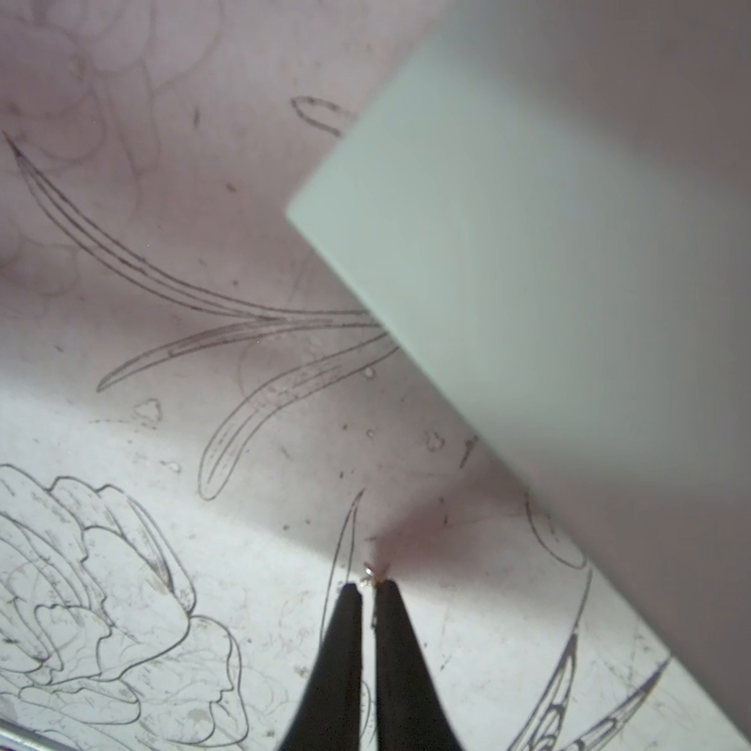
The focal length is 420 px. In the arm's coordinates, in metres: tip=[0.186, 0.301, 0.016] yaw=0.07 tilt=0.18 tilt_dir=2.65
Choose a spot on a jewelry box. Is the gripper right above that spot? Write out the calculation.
Jewelry box: at (621, 293)
Spot straight below the gripper: (376, 572)
Offset right in the image ≈ 0.027 m
Offset up in the image ≈ 0.073 m
Image right, in the arm's axes = (cos(yaw), sin(yaw)) = (cos(0.07), sin(0.07)) = (0.998, 0.070)
Image up, in the arm's axes = (-sin(yaw), cos(yaw)) = (-0.070, 0.998)
Move = offset right * image right + offset up * image up = 0.027 * (0.998, 0.070) + 0.073 * (-0.070, 0.998) = (0.022, 0.075) m
Target = tip + move = (0.186, 0.301) + (0.022, 0.075) = (0.208, 0.376) m
Distance to move = sqrt(0.022^2 + 0.075^2) = 0.078 m
Lined up (within 0.02 m)? 0.078 >= 0.02, so no
